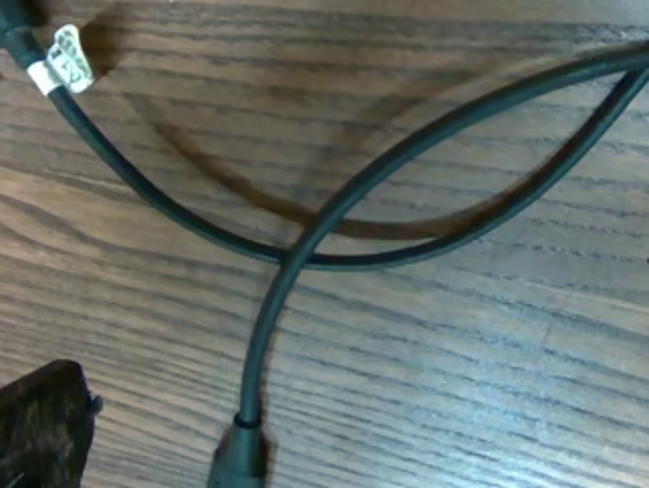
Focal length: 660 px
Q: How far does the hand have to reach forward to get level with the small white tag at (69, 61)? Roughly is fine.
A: 2 in ahead.
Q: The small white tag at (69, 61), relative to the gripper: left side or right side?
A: I'm going with left.
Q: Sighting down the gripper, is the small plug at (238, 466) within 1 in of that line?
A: no
